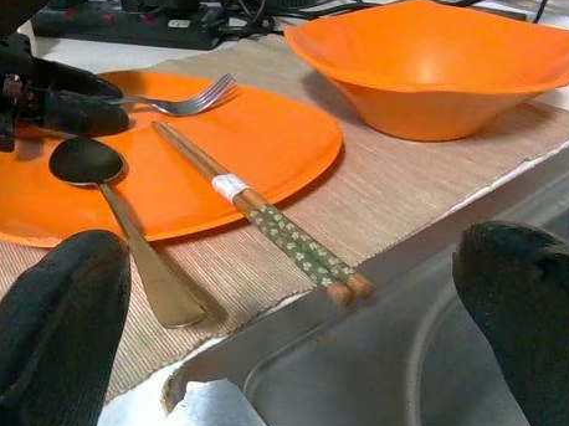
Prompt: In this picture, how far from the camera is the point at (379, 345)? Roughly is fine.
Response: Looks like 0.20 metres.

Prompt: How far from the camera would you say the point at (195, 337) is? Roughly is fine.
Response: 0.19 metres, roughly.

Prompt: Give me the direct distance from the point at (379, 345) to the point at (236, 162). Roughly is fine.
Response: I get 0.15 metres.

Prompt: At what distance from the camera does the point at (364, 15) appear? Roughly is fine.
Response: About 0.41 metres from the camera.

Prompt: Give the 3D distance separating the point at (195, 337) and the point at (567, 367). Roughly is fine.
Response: Best guess: 0.14 metres.

